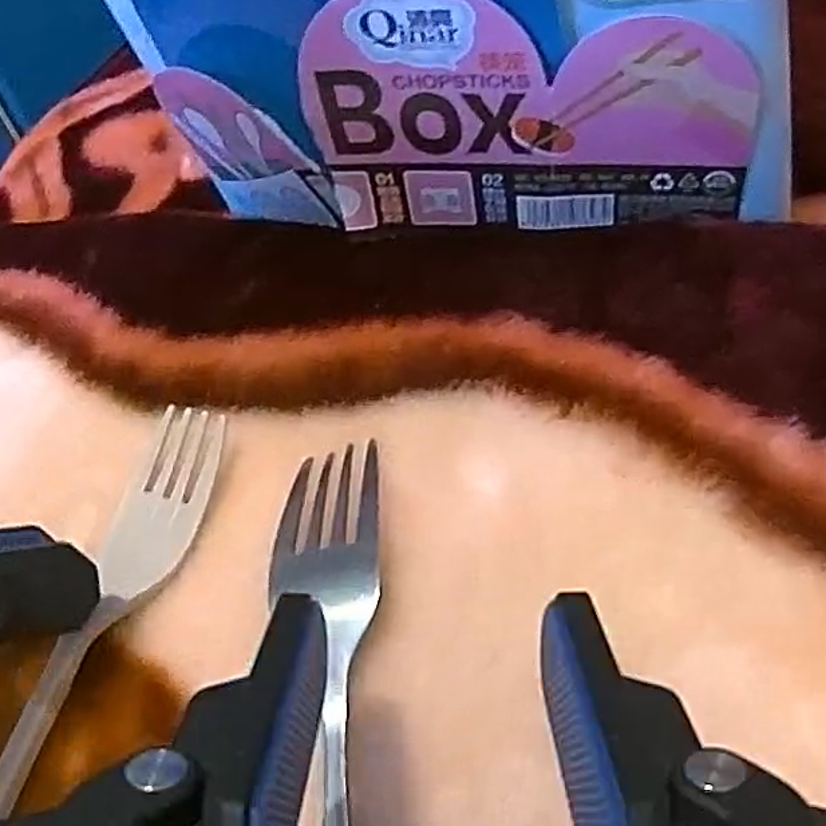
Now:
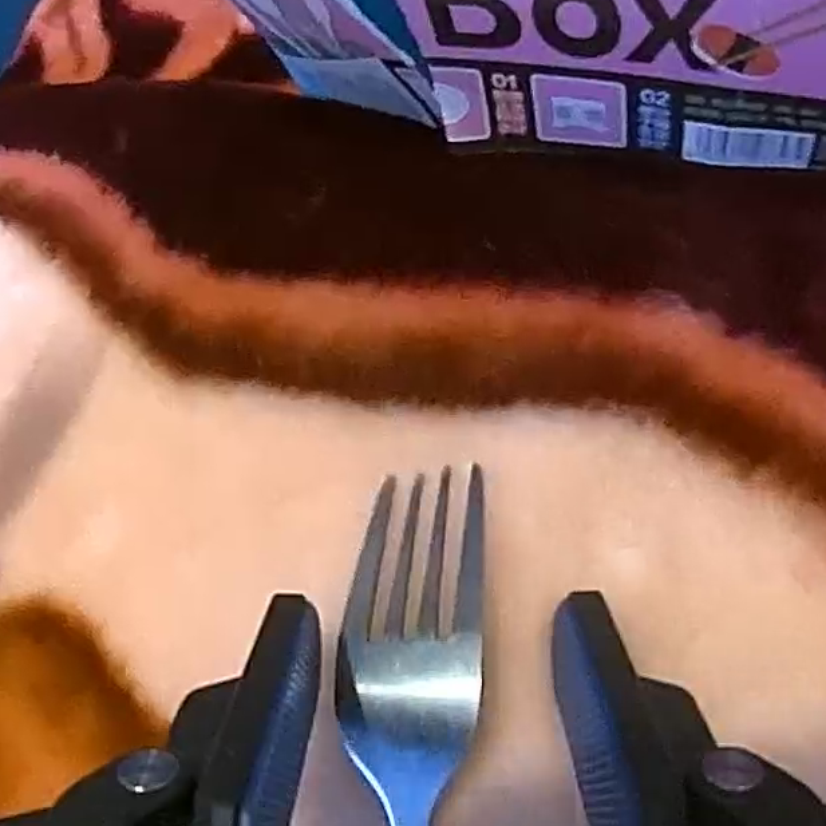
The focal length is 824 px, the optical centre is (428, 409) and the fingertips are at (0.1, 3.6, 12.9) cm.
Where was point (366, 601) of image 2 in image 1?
[290, 538]
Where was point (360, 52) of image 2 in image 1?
[281, 167]
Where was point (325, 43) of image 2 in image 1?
[255, 163]
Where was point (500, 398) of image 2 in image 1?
[387, 392]
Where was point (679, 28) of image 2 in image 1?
[501, 123]
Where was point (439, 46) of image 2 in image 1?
[338, 155]
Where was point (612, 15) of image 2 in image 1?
[454, 118]
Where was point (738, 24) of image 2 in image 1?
[541, 114]
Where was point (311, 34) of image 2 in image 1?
[245, 157]
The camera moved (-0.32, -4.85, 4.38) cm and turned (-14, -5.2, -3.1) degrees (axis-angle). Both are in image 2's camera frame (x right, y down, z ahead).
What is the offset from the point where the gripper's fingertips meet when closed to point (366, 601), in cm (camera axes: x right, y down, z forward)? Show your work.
Match in image 1: (290, 538)
Lens distortion: small
Without the rotation = (290, 538) rotated by (14, 5.2, 3.1) degrees = (366, 330)
Parallax in y = 330 - 601 = -271 px
Pixels from centre = 330 - 409 = -79 px
Depth = (focal length * move down - pixels from centre * move ahead) / parallax = (824 * (-4.85) - (-79) * 4.38) / (-271) = (-3996.4 - (-346.02)) / (-271) = -3650.38 / (-271) = 13.5 cm
Right of the camera = (x - centre x) * depth / focal length = (366 - 428) * 13.5 / 824 = -1.0 cm
Down from the camera = (y - centre y) * depth / focal length = (601 - 409) * 13.5 / 824 = 3.1 cm
From the fingertips = (right, down, depth) - fingertips = (-1.0, 3.1, 13.5) - (0.1, 3.6, 12.9) = (-1.1, -0.5, 0.6) cm
If I closed now, would that point be between the fingertips? maybe
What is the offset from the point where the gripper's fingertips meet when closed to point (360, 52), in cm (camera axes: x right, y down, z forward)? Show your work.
Match in image 1: (281, 167)
Lens distortion: too large to triangulate
Depth by eye ~ 16.2 cm
Right of the camera ~ -1.4 cm
Down from the camera ~ -7.5 cm
From the fingertips = (right, down, depth) - fingertips = (-1.4, -7.5, 16.2) - (0.1, 3.6, 12.9) = (-1.5, -11.1, 3.3) cm
If I closed now, would that point be between the fingertips? no
